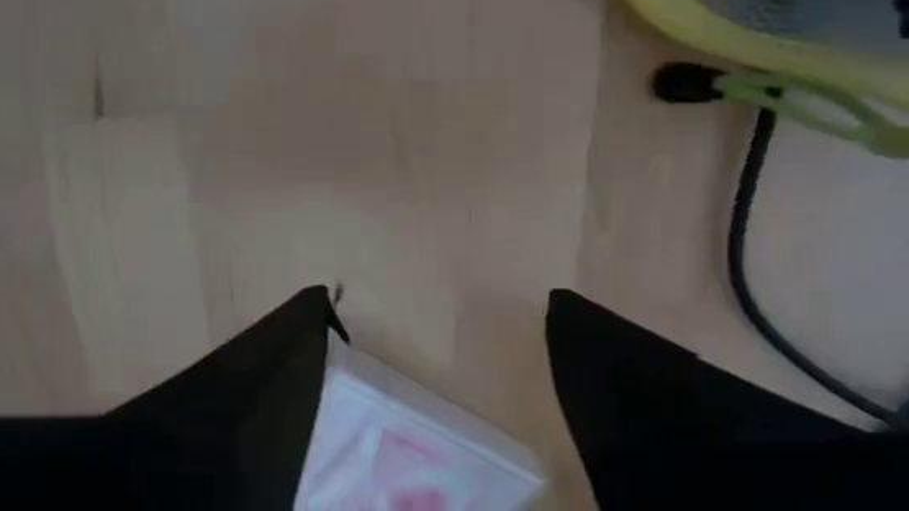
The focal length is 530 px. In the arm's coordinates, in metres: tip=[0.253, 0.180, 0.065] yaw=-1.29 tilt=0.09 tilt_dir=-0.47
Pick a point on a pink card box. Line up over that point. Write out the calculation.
Pink card box: pixel (395, 454)
Spot straight below the gripper: (412, 224)
Error right in the image ≈ -0.006 m
Error up in the image ≈ -0.069 m
Image right, in the arm's axes = (cos(yaw), sin(yaw)) = (cos(-1.29), sin(-1.29)) = (0.277, -0.961)
Image up, in the arm's axes = (-sin(yaw), cos(yaw)) = (0.961, 0.277)
Move = error right × image right + error up × image up = -0.006 × (0.277, -0.961) + (-0.069) × (0.961, 0.277) = (-0.068, -0.013) m
New position = tip + move = (0.253, 0.180) + (-0.068, -0.013) = (0.185, 0.167) m
Length of the move = √((-0.068)² + (-0.013)²) = 0.069 m
Lined up before the move (within 0.02 m)? 0.069 ≥ 0.02, so no
